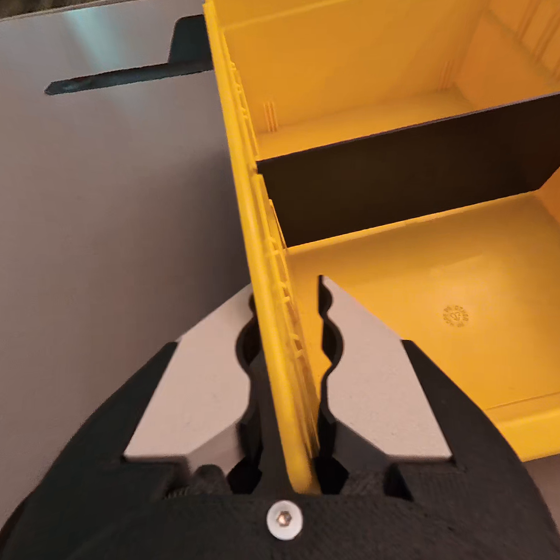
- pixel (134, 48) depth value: 39.3 cm
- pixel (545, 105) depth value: 15.5 cm
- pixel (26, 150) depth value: 32.6 cm
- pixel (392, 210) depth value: 20.4 cm
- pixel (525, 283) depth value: 18.6 cm
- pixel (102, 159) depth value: 30.4 cm
